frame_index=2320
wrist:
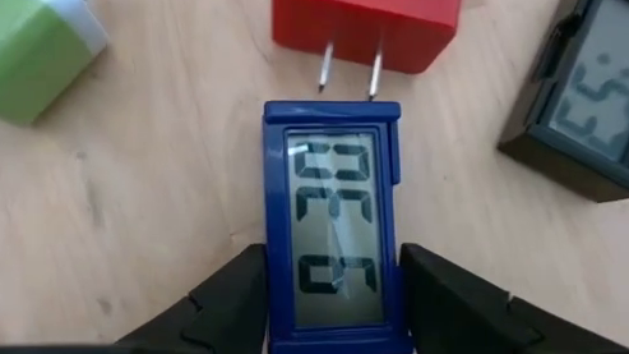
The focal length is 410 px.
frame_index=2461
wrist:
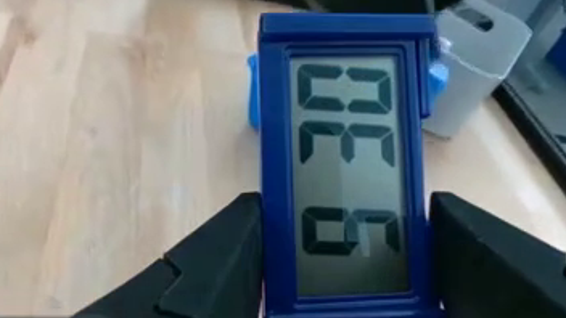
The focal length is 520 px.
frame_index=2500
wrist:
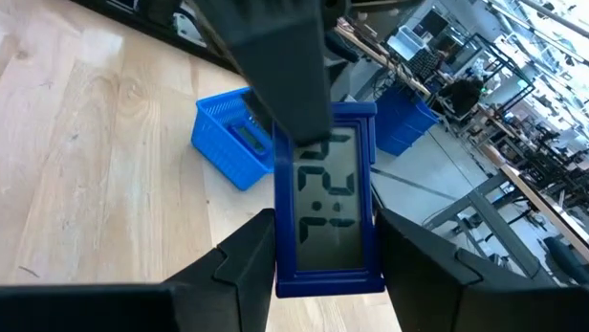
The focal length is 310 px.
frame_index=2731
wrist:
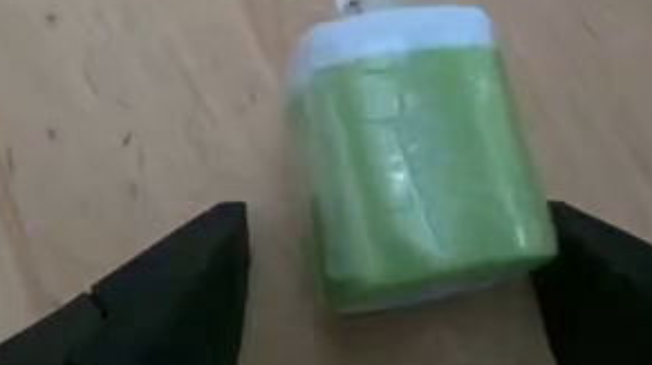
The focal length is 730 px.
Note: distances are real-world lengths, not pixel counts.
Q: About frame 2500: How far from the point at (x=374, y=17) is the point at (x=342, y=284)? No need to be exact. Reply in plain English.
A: Measured in 3D, the distance from the point at (x=342, y=284) to the point at (x=374, y=17) is 2.97 meters.
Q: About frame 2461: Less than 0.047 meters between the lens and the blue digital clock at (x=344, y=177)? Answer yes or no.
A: no
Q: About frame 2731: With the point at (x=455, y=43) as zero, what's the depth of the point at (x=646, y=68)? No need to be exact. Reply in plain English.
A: The camera's distance to the point at (x=646, y=68) is greater than its distance to the point at (x=455, y=43) by 0.03 meters.
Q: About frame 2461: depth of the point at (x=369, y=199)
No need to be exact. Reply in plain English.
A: From where the picture was taken, the point at (x=369, y=199) is about 0.10 meters away.
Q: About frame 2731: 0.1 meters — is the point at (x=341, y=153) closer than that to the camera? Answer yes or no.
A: yes
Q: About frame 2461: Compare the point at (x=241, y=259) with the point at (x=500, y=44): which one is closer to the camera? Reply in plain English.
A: When the point at (x=241, y=259) and the point at (x=500, y=44) are compared by distance to the camera, the closer is the point at (x=241, y=259).
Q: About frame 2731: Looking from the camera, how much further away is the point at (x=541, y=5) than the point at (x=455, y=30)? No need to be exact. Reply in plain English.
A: The distance from the camera to the point at (x=541, y=5) exceeds that to the point at (x=455, y=30) by 0.03 meters.
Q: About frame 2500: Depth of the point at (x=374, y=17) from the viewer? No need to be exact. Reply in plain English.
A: The depth of the point at (x=374, y=17) is 2.67 meters.
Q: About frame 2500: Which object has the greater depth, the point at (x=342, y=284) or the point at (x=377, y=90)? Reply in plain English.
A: Given the point at (x=342, y=284) and the point at (x=377, y=90), the farther one from the lens is the point at (x=377, y=90).
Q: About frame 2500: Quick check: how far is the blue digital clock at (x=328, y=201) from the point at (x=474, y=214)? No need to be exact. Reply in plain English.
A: The blue digital clock at (x=328, y=201) and the point at (x=474, y=214) are 3.16 meters apart.
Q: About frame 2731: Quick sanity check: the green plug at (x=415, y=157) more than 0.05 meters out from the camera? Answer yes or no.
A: yes
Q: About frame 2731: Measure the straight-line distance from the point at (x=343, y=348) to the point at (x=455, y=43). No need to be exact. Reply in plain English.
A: Going straight from the point at (x=343, y=348) to the point at (x=455, y=43) covers 0.05 meters.
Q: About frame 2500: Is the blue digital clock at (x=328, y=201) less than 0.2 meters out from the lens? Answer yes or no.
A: yes
